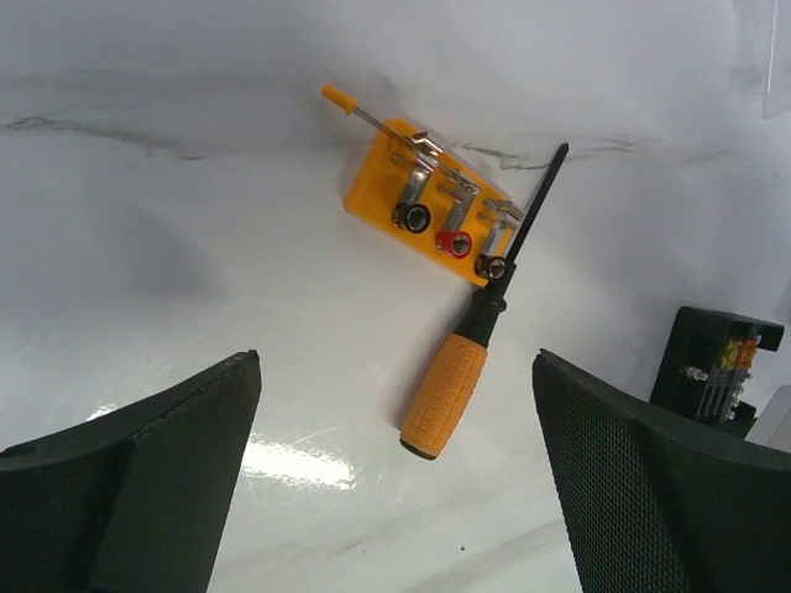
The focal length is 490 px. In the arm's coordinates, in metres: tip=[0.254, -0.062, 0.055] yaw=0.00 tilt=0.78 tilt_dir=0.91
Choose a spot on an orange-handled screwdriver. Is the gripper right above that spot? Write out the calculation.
Orange-handled screwdriver: at (446, 389)
Where the gripper would land: (314, 313)
Offset right in the image ≈ 0.052 m
Offset up in the image ≈ -0.039 m
Image right, in the arm's axes = (cos(yaw), sin(yaw)) = (cos(0.00), sin(0.00)) = (1.000, 0.000)
Image up, in the arm's axes = (-sin(yaw), cos(yaw)) = (0.000, 1.000)
Move = offset right × image right + offset up × image up = 0.052 × (1.000, 0.000) + (-0.039) × (0.000, 1.000) = (0.052, -0.039) m
New position = tip + move = (0.254, -0.062) + (0.052, -0.039) = (0.306, -0.101) m
Distance to move = √(0.052² + (-0.039)²) = 0.065 m
Lined up (within 0.02 m)? 0.065 ≥ 0.02, so no
